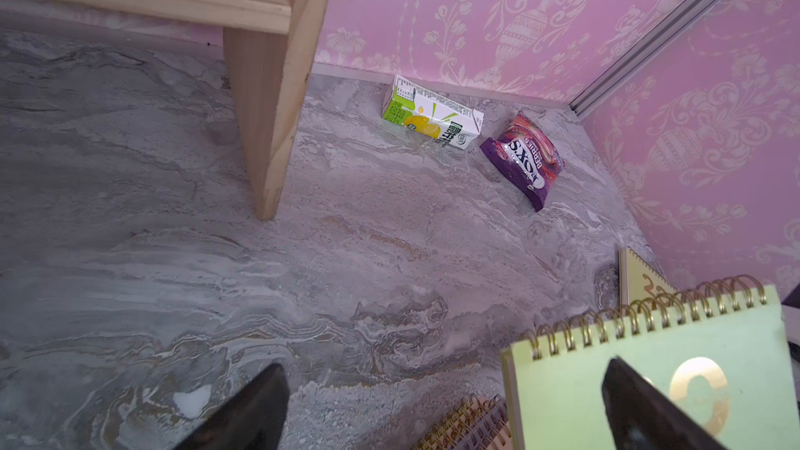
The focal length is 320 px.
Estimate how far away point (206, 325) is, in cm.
24.8
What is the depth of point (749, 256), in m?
0.59
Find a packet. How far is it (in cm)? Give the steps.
Location: (522, 153)
Opposite edges: (503, 131), (551, 184)
Size in the image = √((551 - 503)² + (184 - 131)²) = 72 px
Physical size ≈ 11.2 cm
Depth = focal length × physical size / size in the image = 320 × 11.2 / 72 = 49.8 cm
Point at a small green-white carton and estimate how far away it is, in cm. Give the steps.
Location: (417, 107)
Opposite edges: (387, 95), (477, 135)
Size in the image = √((477 - 387)² + (135 - 95)²) = 98 px
Physical size ≈ 13.5 cm
Depth = focal length × physical size / size in the image = 320 × 13.5 / 98 = 44.1 cm
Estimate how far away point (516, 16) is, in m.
0.51
